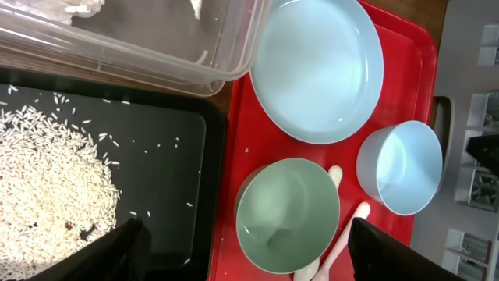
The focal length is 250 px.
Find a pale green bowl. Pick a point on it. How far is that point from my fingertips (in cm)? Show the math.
Where the fingertips would meet: pixel (247, 230), depth ≈ 9.5 cm
Pale green bowl: pixel (286, 210), depth ≈ 30.5 cm
Ahead = object depth - fingertip depth = 30.5 - 9.5 = 21.0 cm
Right of the fingertips ≈ 4.5 cm
Down from the fingertips ≈ 4.9 cm
Distance = sqrt(ahead^2 + right^2 + down^2) = sqrt(21.0^2 + 4.5^2 + 4.9^2) = 22.0 cm
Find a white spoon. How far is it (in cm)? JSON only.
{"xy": [362, 211], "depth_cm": 34.0}
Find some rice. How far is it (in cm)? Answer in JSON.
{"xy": [59, 194], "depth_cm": 22.4}
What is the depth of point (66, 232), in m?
0.227
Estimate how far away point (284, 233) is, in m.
0.303
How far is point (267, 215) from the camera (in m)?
0.297
